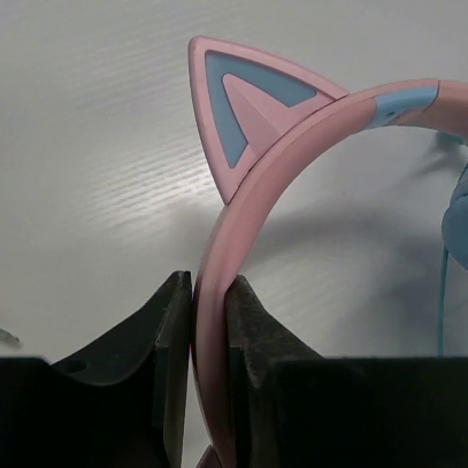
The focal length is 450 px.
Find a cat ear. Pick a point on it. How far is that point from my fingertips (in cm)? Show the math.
Where the fingertips would meet: pixel (208, 282), depth ≈ 14.9 cm
Cat ear: pixel (252, 94), depth ≈ 13.6 cm
Ahead = object depth − fingertip depth = 13.6 − 14.9 = -1.3 cm
Right of the fingertips ≈ 1.4 cm
Down from the fingertips ≈ -5.8 cm
Total distance = √(ahead² + right² + down²) = √((-1.3)² + 1.4² + (-5.8)²) = 6.1 cm
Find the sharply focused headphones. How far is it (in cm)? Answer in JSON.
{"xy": [267, 114], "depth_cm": 13.6}
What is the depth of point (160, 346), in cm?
8.6
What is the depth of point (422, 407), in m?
0.032
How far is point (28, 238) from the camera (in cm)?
20.3
